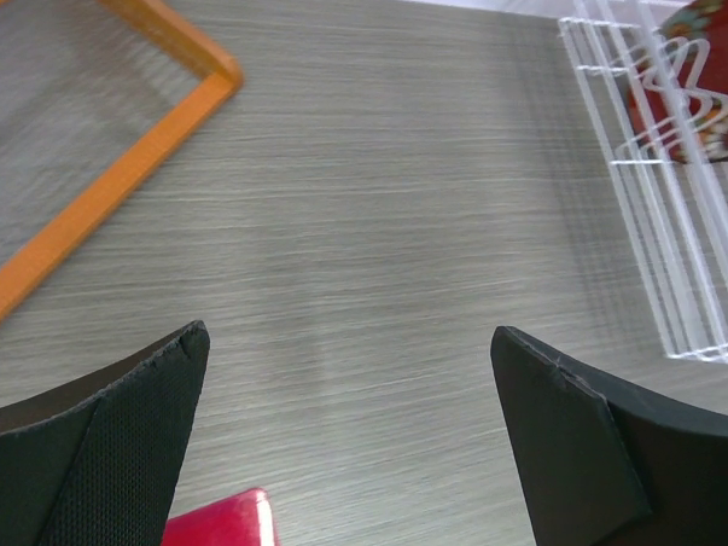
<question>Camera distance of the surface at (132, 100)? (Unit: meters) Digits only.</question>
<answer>0.357</answer>
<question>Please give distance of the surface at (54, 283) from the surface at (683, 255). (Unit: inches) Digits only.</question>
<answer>22.2</answer>
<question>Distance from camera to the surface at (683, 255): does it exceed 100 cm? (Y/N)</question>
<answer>N.</answer>
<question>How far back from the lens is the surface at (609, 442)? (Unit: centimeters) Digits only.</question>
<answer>8.3</answer>
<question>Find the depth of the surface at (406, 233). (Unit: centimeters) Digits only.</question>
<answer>39.9</answer>
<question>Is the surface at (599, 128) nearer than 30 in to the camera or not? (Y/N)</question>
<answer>Y.</answer>
